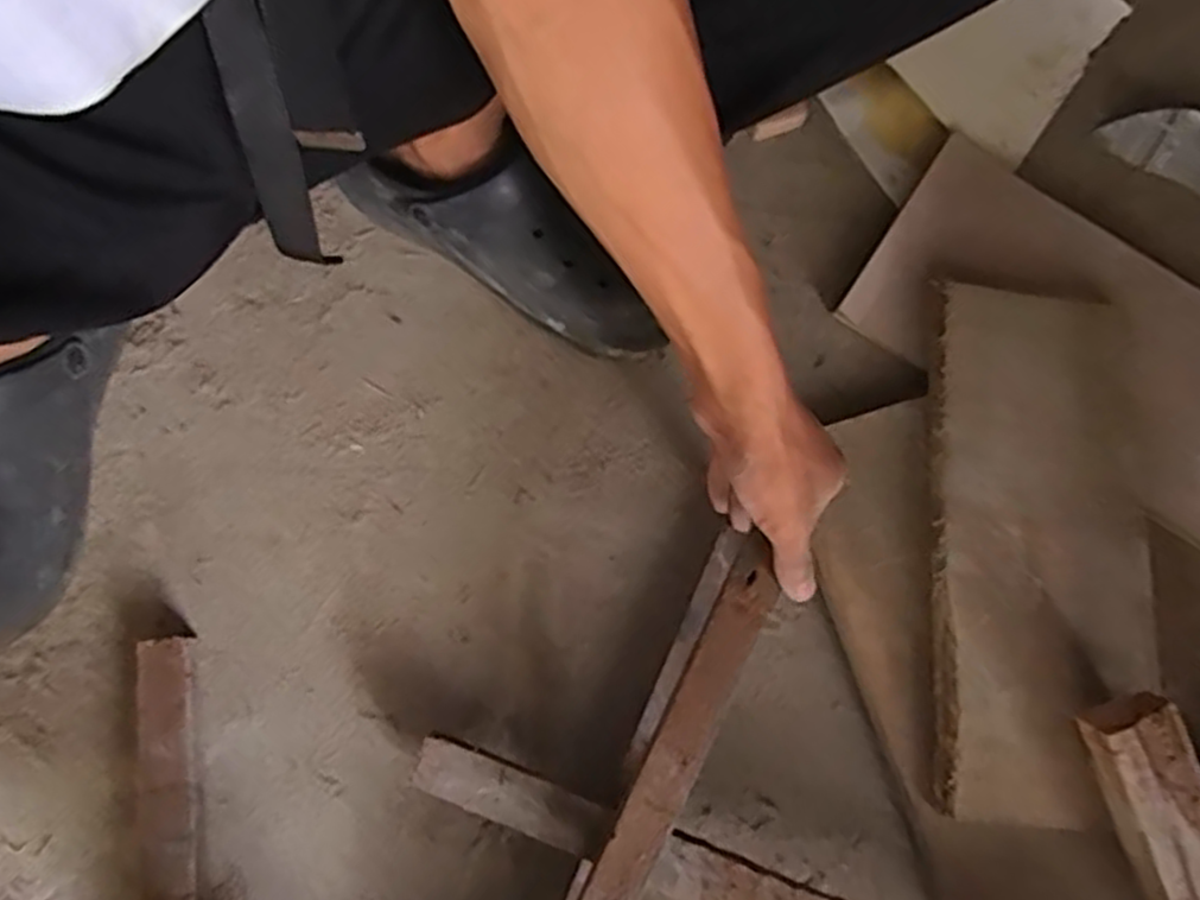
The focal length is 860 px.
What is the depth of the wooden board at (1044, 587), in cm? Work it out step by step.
Edge pixels: (1044, 297), (1044, 830)
Physical span ~ 35.6 cm
Span in pixels = 830 - 297 = 533 px
Depth = focal length * physical span / span in pixels = 860 * 35.6 / 533 = 57.4 cm
